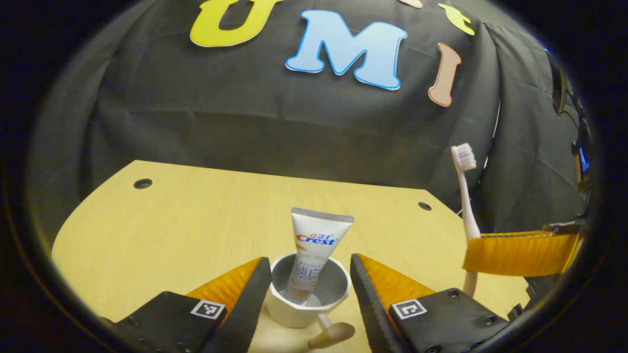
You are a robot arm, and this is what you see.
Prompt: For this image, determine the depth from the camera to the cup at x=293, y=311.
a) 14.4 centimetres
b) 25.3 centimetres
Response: a) 14.4 centimetres

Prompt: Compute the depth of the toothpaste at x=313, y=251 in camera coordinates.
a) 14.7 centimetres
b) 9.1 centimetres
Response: a) 14.7 centimetres

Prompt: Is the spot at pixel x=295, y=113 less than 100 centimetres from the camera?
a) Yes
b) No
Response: a) Yes

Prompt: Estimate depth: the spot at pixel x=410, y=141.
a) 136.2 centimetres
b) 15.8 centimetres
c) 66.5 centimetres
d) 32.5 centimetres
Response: c) 66.5 centimetres

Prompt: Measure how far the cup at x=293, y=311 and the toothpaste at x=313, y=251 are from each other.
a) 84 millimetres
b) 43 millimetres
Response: a) 84 millimetres

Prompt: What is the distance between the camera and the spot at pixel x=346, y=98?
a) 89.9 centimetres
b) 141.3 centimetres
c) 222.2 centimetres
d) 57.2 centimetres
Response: d) 57.2 centimetres

